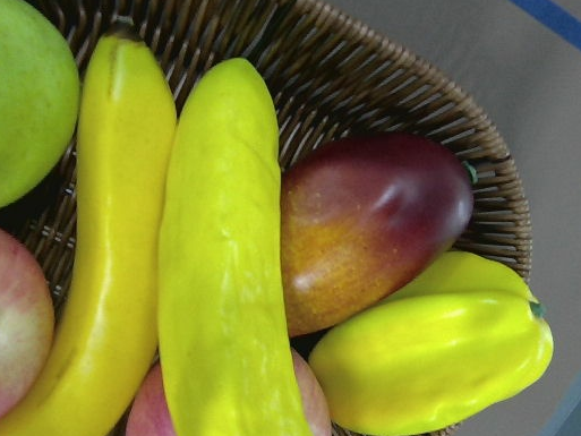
the surface at 218,76 distance from lens (inches): 7.0
3D distance between the surface at 526,133 and the surface at 221,361 (inches): 7.4
the surface at 444,128–the surface at 444,420 distance (inches): 4.4
foreground pick, the surface at 221,361 vs the surface at 526,133: surface at 221,361
measured depth of the surface at 444,128 (inches): 8.3
camera-to-surface at 416,322 distance (inches): 7.5
the surface at 444,420 depth from viewpoint (inches): 7.6
